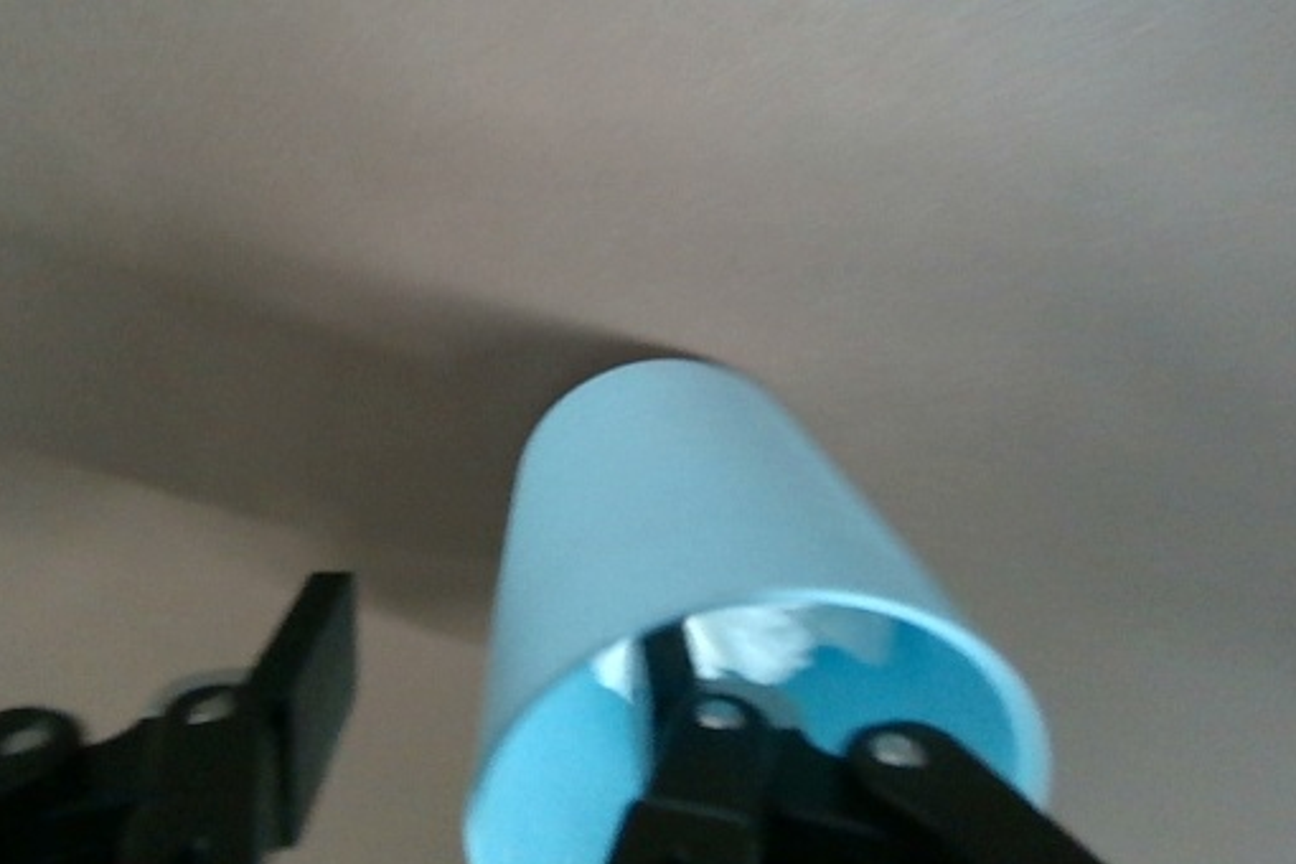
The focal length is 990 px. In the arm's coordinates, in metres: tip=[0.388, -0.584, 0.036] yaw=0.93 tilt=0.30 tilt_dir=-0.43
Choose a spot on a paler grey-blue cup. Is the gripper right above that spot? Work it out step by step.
Paler grey-blue cup: pixel (677, 496)
Spot straight below the gripper: (489, 665)
Offset right in the image ≈ 0.027 m
Offset up in the image ≈ 0.043 m
Image right, in the arm's axes = (cos(yaw), sin(yaw)) = (cos(0.93), sin(0.93)) = (0.598, 0.802)
Image up, in the arm's axes = (-sin(yaw), cos(yaw)) = (-0.802, 0.598)
Move = offset right · image right + offset up · image up = 0.027 · (0.598, 0.802) + 0.043 · (-0.802, 0.598) = (-0.018, 0.047) m
Target = tip + move = (0.388, -0.584) + (-0.018, 0.047) = (0.370, -0.537) m
Length of the move = √((-0.018)² + 0.047²) = 0.050 m
Lined up (within 0.02 m)? 0.050 ≥ 0.02, so no
